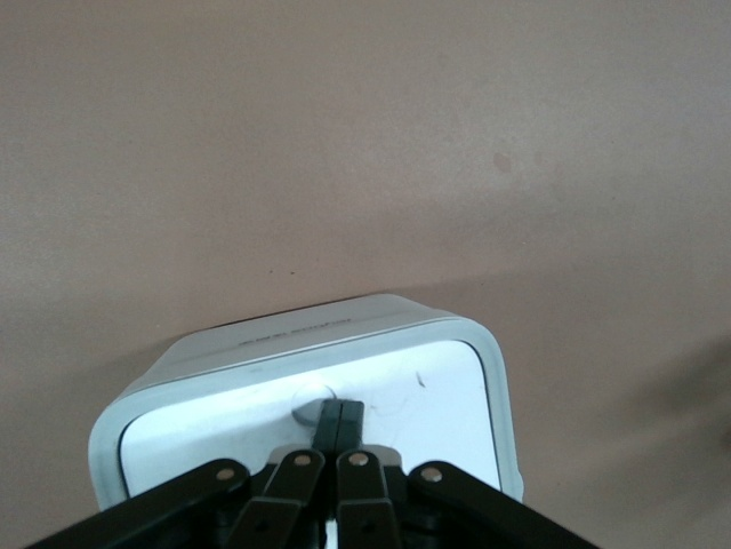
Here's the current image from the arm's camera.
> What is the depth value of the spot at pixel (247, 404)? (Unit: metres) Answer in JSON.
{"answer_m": 0.146}
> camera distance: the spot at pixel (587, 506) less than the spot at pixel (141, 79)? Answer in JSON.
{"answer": false}
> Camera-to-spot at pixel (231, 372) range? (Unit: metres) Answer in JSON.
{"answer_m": 0.146}
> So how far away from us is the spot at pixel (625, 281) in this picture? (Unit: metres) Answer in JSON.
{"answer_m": 0.310}
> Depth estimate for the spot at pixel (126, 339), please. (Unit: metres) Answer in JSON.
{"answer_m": 0.244}
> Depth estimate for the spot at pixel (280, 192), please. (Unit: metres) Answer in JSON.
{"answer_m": 0.254}
